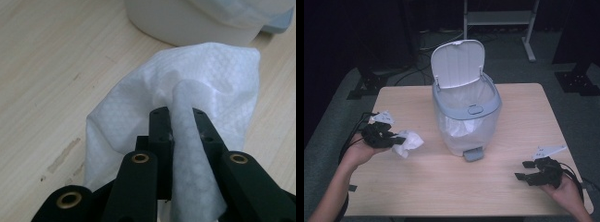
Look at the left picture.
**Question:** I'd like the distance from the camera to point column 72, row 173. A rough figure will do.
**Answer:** 22 cm

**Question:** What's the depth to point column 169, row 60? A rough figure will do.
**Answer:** 15 cm

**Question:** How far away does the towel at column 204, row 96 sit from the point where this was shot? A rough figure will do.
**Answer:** 13 cm

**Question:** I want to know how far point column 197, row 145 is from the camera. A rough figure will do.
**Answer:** 8 cm

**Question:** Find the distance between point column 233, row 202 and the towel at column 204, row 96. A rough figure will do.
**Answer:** 8 cm

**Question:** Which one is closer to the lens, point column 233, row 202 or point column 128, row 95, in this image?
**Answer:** point column 233, row 202

